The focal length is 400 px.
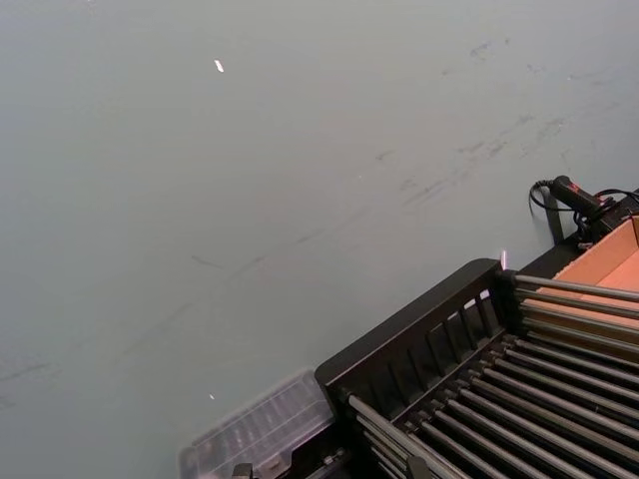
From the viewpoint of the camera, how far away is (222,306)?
0.392 metres

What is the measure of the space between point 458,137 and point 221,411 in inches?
16.12

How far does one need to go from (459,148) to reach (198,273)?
333mm

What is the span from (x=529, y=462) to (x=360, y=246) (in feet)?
0.801

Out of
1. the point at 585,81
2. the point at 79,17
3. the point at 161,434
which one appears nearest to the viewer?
the point at 79,17

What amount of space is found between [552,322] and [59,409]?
18.10 inches

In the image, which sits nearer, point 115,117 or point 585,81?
point 115,117

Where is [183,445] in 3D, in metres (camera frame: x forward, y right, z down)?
(0.402, -0.143, 0.211)

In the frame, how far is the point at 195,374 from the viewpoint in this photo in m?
0.393

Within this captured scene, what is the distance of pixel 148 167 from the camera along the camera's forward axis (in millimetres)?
348

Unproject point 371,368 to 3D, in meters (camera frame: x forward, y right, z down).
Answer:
(0.359, 0.044, 0.117)

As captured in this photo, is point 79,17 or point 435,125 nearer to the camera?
point 79,17

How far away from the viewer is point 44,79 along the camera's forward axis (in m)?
0.311

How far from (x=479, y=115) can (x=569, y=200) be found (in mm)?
170

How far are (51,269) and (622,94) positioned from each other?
30.13 inches

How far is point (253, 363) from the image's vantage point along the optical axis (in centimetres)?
41.3

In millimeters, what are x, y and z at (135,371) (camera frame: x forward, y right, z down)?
(374, -178, 126)

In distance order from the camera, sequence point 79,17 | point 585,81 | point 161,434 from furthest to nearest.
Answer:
point 585,81 > point 161,434 > point 79,17

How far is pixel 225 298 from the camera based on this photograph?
0.391 m

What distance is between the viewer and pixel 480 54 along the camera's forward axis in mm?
466

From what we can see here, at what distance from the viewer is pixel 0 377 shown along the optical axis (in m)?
0.343

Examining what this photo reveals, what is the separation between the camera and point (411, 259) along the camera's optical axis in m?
0.471
